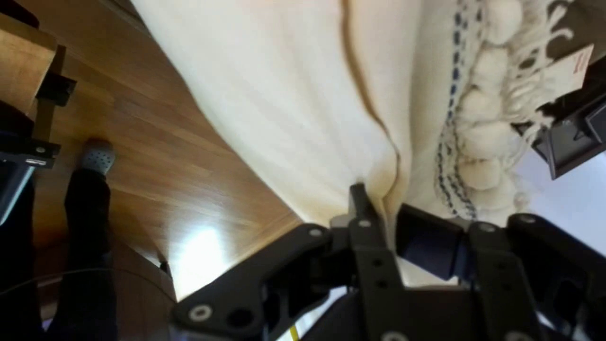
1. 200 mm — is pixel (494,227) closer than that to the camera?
Yes.
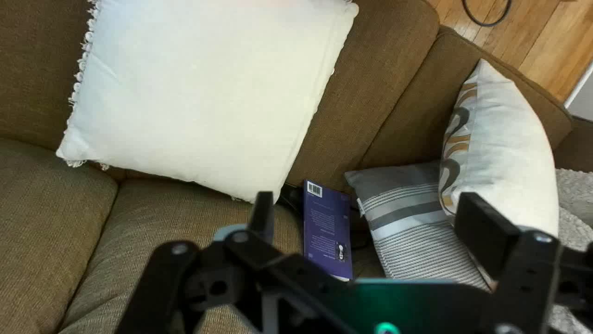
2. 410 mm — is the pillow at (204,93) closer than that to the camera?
No.
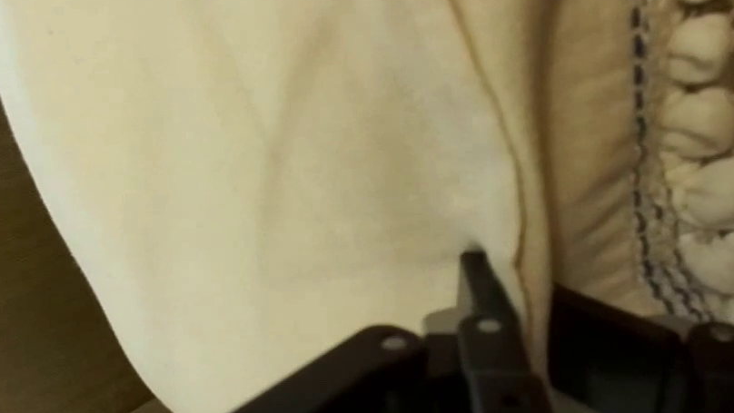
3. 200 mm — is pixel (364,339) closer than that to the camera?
Yes.
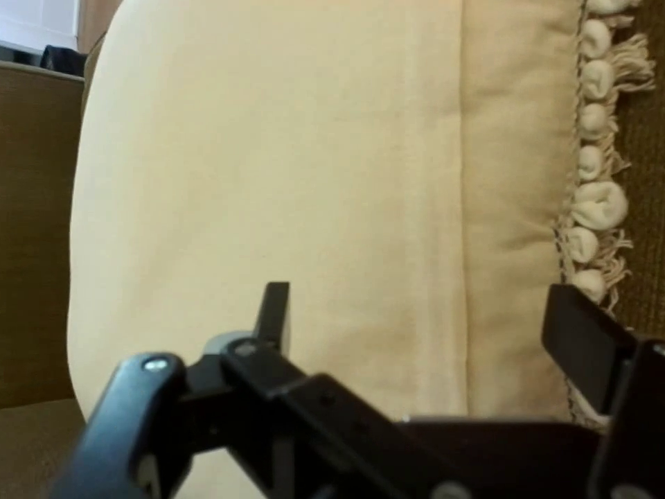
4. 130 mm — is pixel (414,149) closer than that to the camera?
No.
